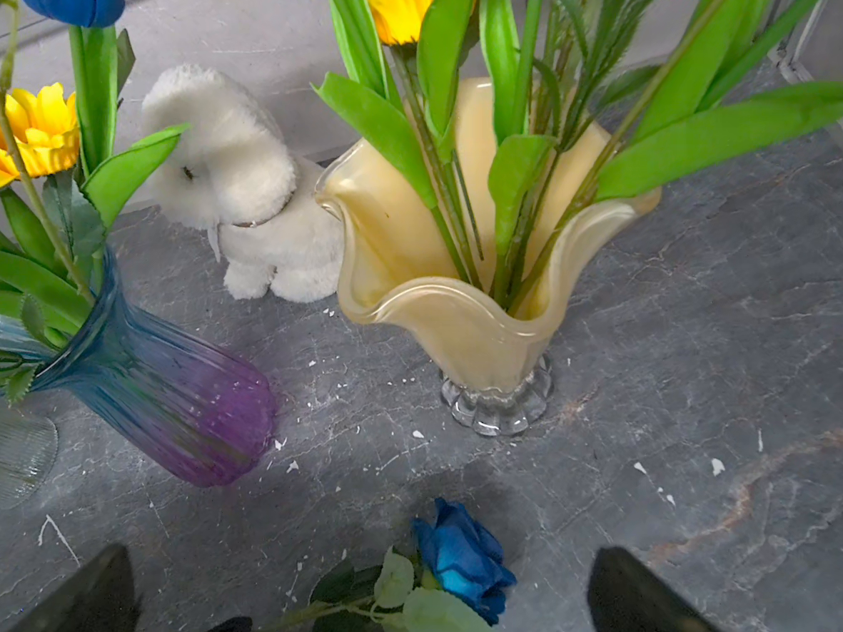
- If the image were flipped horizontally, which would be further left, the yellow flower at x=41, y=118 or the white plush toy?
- the white plush toy
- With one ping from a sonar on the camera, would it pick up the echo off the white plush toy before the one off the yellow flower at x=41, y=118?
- no
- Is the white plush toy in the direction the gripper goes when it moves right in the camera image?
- no
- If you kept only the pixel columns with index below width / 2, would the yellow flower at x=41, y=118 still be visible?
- yes
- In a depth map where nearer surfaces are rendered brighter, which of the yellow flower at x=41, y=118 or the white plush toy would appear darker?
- the white plush toy
